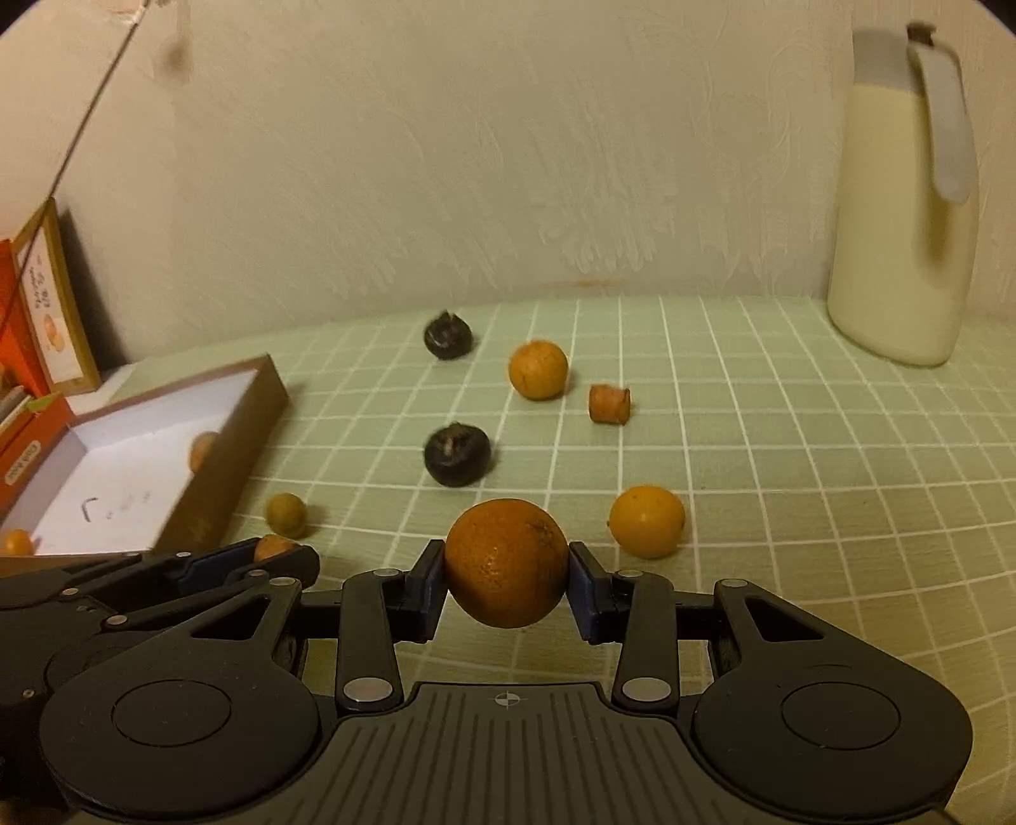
the yellow-orange fruit at (648, 521) → the big orange at (507, 562) length ... 10.0 centimetres
the big orange aperture needed ... 3.2 centimetres
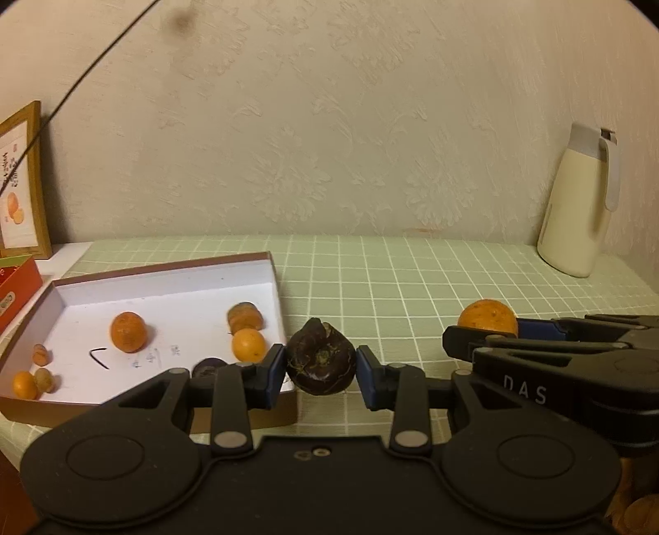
the dark brown round fruit at (321, 362) → the mandarin at (129, 331) length ... 22.9 centimetres
the dark brown round fruit aperture needed ... 3.7 centimetres
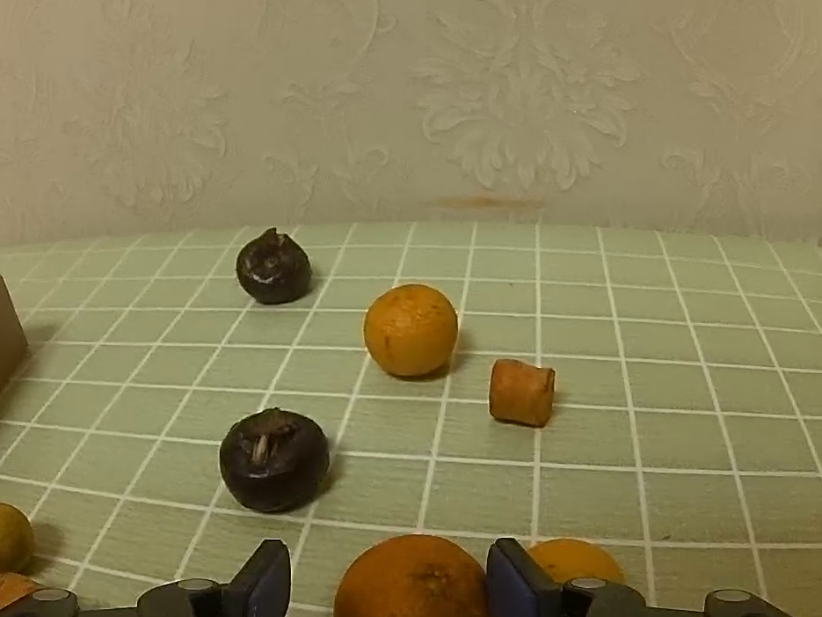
the large orange at (416, 615) → the small chunk at (523, 391) length ... 11.4 centimetres
the small chunk aperture needed ... 2.5 centimetres
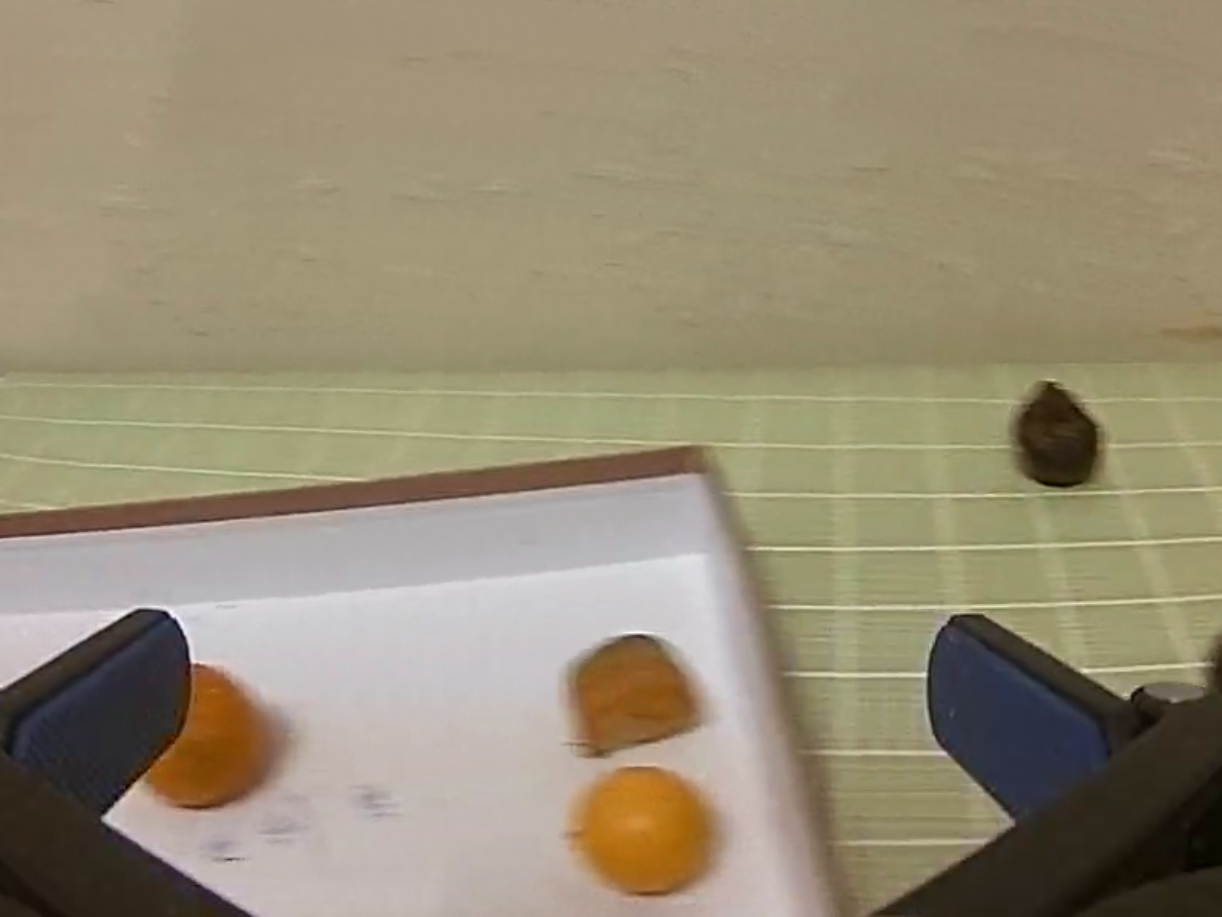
the dark fruit at (1058, 437) → the white shallow box at (465, 726) length ... 24.7 centimetres
the brownish fruit at (630, 692) aperture needed ... 3.6 centimetres
